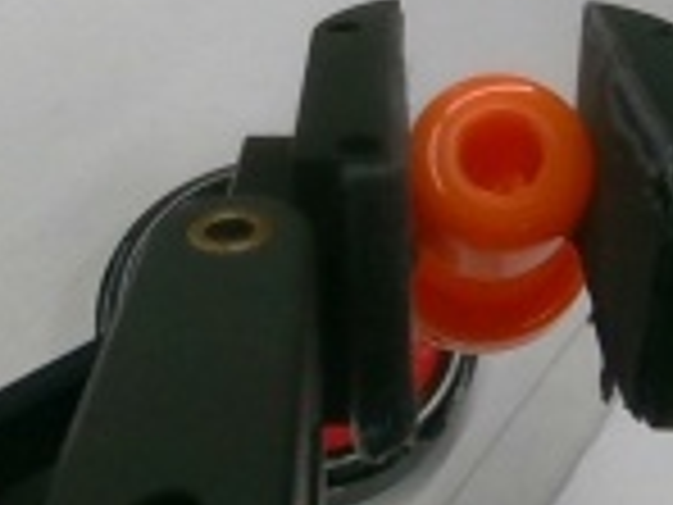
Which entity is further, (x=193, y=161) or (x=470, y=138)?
(x=193, y=161)

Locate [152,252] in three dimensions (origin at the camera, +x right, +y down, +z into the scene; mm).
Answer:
(-13, 0, 74)

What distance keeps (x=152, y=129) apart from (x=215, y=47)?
28mm

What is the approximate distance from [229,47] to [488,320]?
14.3 cm

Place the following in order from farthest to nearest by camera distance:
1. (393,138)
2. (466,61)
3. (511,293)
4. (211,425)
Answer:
1. (466,61)
2. (511,293)
3. (393,138)
4. (211,425)

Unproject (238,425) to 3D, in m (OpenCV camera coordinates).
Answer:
(-0.005, 0.010, 0.059)

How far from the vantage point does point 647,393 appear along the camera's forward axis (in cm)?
8.5

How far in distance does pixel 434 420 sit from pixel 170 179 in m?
0.08

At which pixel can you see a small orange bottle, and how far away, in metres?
[497,202], 0.098 metres

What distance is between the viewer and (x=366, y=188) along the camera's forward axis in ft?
0.26

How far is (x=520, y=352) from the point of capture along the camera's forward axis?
196 millimetres

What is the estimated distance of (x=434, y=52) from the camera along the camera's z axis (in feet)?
0.78

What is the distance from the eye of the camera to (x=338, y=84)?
0.09 m

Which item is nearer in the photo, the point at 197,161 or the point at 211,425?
the point at 211,425

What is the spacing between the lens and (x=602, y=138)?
9.6 centimetres

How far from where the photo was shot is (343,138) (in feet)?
0.27

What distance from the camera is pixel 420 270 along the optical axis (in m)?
0.10

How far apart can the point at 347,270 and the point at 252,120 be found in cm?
14.4
